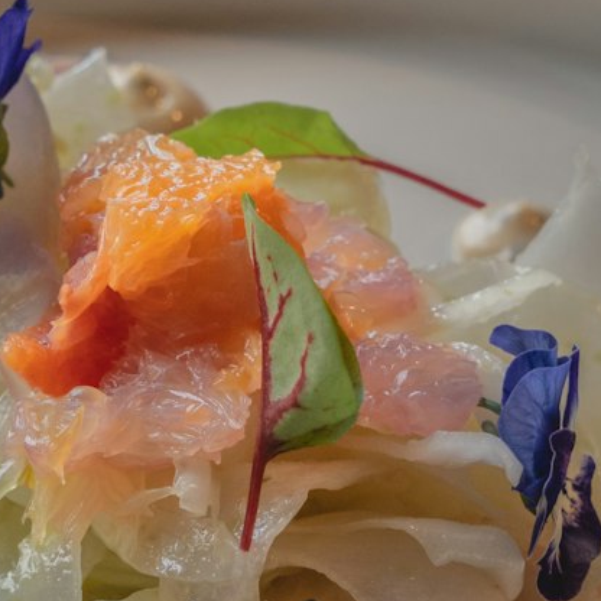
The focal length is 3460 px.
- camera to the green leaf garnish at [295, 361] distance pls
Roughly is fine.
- Maybe 0.40 m.
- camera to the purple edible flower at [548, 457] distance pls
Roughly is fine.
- Maybe 0.40 m.
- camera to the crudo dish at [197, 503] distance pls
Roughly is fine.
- Maybe 0.41 m.
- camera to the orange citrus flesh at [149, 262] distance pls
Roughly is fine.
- Maybe 0.42 m.
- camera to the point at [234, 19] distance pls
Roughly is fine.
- Maybe 0.55 m.
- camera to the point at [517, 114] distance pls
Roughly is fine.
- Maybe 0.53 m.
